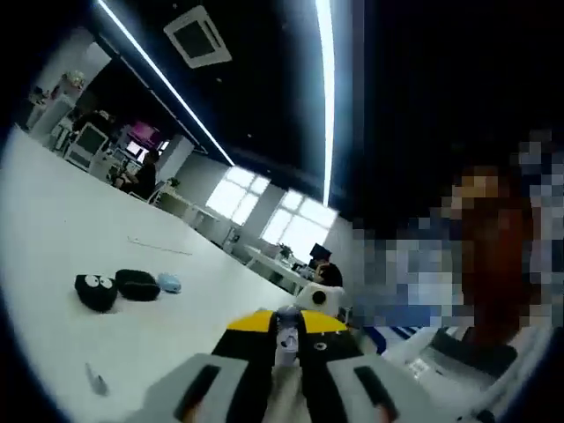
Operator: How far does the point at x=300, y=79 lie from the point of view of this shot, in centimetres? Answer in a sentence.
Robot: Looking through the camera, the point at x=300, y=79 is about 173.9 cm away.
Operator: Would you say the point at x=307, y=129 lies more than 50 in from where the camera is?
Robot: Yes
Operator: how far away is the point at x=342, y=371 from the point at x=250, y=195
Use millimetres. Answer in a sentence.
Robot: The estimated distance from the point at x=342, y=371 to the point at x=250, y=195 is 5343 mm.
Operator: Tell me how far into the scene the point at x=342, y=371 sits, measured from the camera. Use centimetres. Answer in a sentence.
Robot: In this image, the depth of the point at x=342, y=371 is roughly 5.0 cm.
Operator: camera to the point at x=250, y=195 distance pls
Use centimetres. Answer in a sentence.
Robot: From the viewpoint of this photo, the point at x=250, y=195 is 521.9 cm away.
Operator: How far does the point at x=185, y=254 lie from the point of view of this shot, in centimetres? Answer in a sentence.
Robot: The z-distance from the camera to the point at x=185, y=254 is 59.5 cm.
